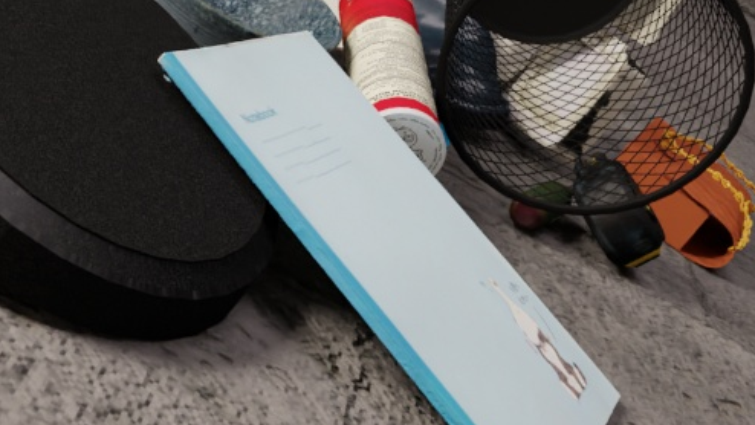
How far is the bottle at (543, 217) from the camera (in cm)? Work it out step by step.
Opposite edges: (514, 201), (568, 201)
Real size ≈ 3.6 cm
Size in the image = 568 - 514 = 54 px
Focal length ≈ 1400 px
Distance = focal length · real size / size in the image = 1400 · 3.6 / 54 = 93.3 cm
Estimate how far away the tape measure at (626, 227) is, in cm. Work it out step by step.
Opposite edges: (585, 157), (646, 263)
Real size ≈ 8.0 cm
Size in the image = √((646 - 585)² + (263 - 157)²) = 122 px
Distance = focal length · real size / size in the image = 1400 · 8.0 / 122 = 91.8 cm
